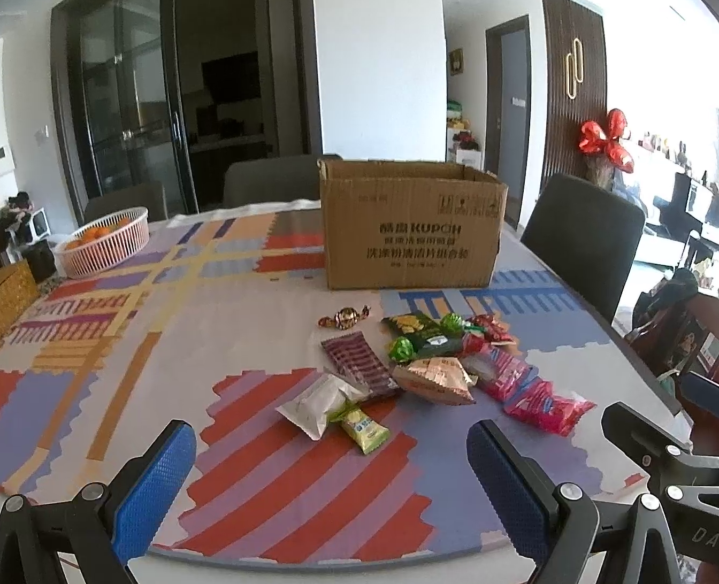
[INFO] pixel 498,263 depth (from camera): 520 mm.
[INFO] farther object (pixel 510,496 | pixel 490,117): Pixel 490,117.
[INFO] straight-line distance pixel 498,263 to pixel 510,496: 501 mm.
